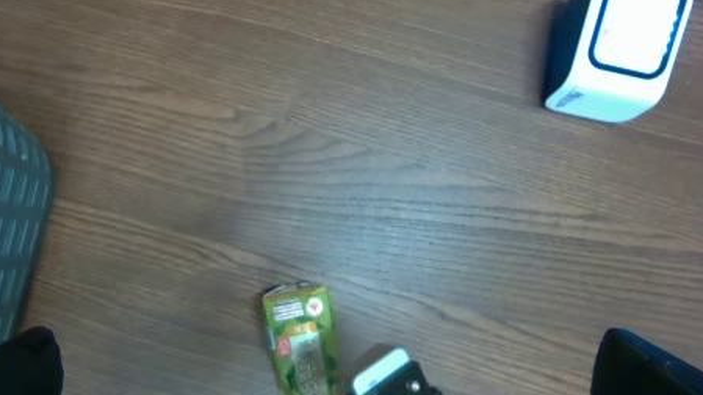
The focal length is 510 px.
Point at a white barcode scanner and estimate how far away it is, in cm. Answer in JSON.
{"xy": [623, 18], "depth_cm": 43.9}
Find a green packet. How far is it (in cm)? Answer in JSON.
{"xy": [296, 301], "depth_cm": 41.5}
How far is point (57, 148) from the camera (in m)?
0.459
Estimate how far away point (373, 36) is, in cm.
50.0
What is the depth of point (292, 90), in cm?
48.5
